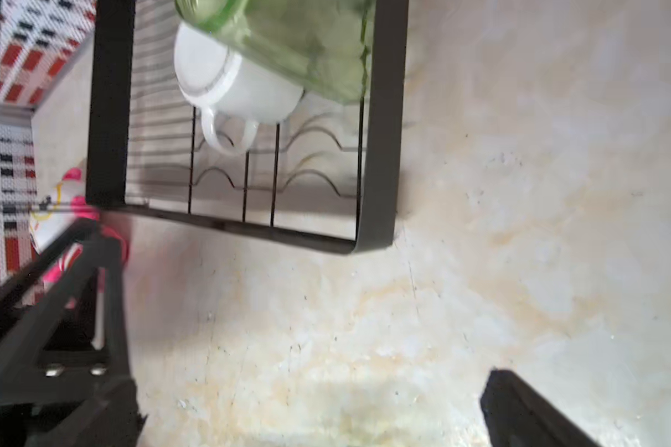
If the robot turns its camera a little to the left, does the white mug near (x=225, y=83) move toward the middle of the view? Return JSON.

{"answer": "yes"}

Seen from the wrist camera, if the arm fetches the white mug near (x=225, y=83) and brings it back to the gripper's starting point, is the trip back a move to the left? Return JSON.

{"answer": "no"}

